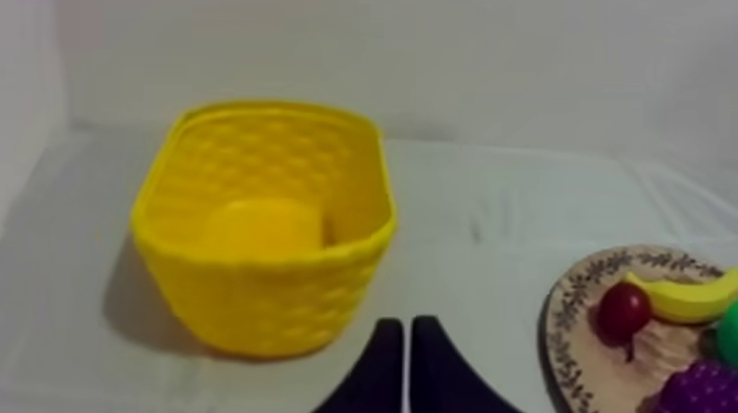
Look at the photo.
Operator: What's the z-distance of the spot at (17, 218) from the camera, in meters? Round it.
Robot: 0.52
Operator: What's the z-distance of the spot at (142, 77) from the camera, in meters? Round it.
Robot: 0.66
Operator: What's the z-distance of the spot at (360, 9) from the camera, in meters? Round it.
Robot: 0.64
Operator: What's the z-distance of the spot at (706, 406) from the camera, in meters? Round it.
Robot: 0.33
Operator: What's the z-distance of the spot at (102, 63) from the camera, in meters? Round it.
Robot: 0.64
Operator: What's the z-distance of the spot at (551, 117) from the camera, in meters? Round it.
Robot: 0.73
